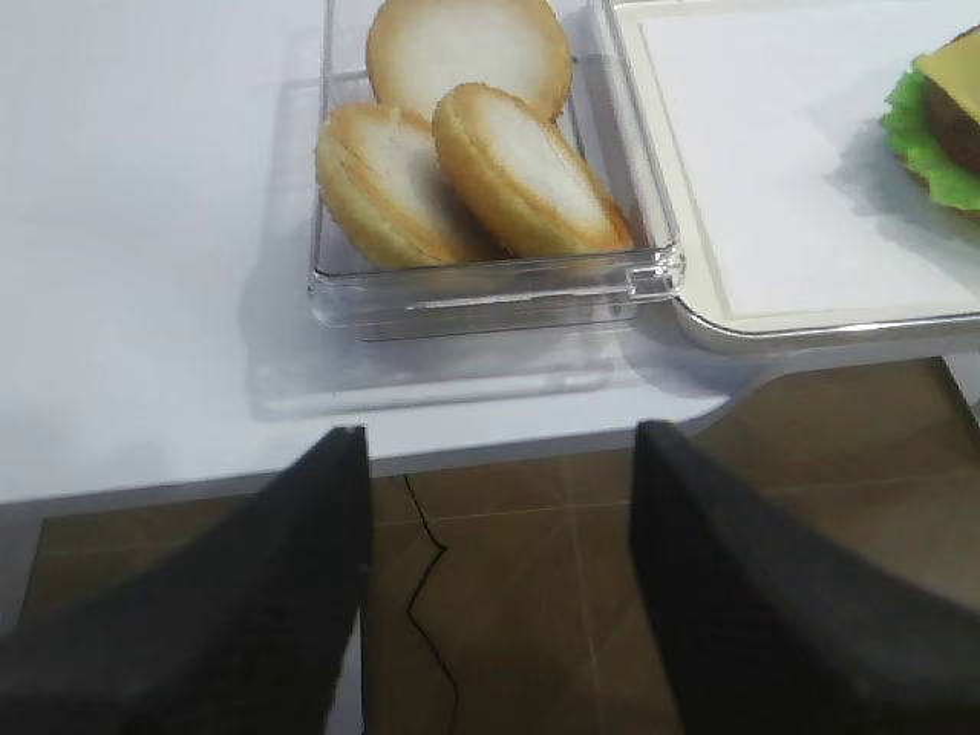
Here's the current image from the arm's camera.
Hey, is the hamburger located at (930, 123) within 500 mm of your fingertips right now? Return JSON. Answer: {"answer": true}
After going 100 mm forward, am I still short of the cheese located at (951, 68)? Return JSON. Answer: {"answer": true}
For alignment with the cheese located at (951, 68), what lateral step should the arm take (mm)? Return JSON. Positive means right. Answer: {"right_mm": 191}
Where does the cheese located at (951, 68) lie vertically with respect to the gripper's line of approach, according to the wrist camera (mm)? Return JSON. Use signs: + is down. Answer: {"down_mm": -58}
